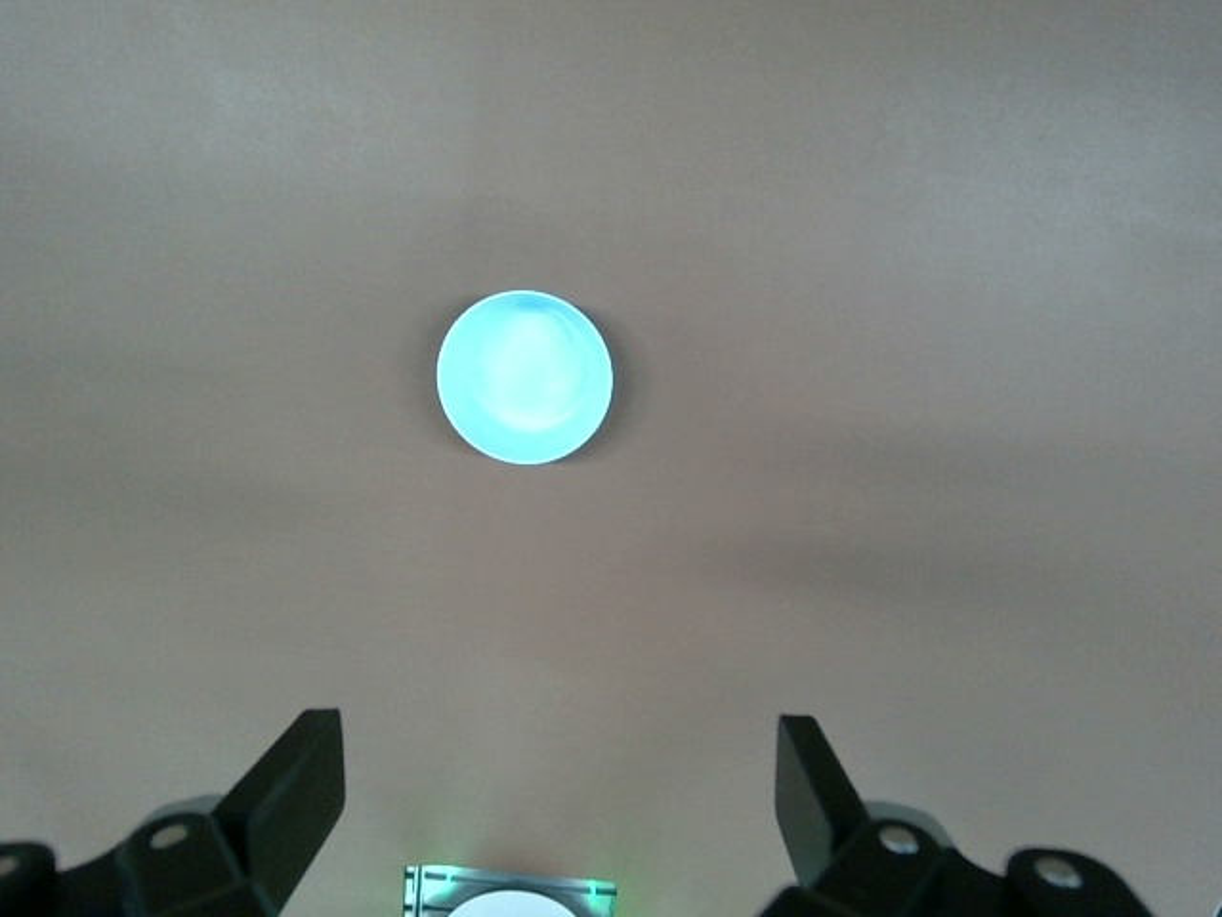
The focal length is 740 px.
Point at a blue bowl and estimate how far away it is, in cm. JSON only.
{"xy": [524, 362], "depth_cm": 54.1}
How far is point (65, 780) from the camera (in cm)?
64.0
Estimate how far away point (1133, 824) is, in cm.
66.4
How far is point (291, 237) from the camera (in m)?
0.52
